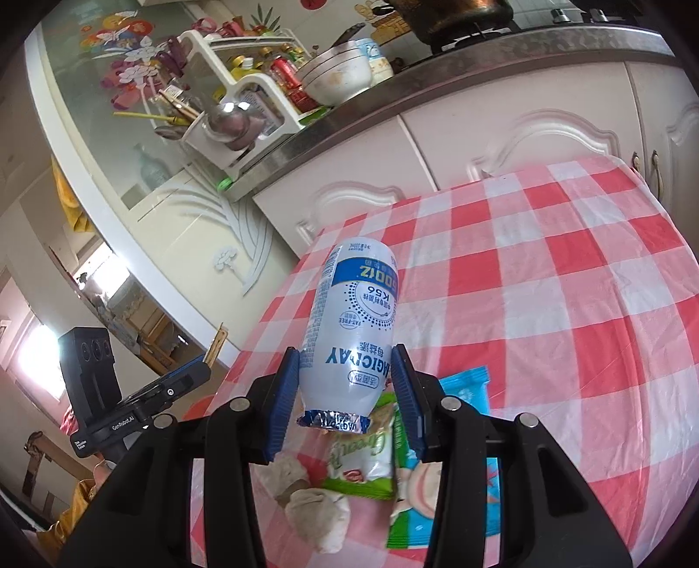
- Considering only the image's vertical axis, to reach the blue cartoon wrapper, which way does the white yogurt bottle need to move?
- Down
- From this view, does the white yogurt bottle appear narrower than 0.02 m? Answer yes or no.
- No
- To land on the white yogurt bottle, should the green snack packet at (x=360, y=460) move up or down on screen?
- Up
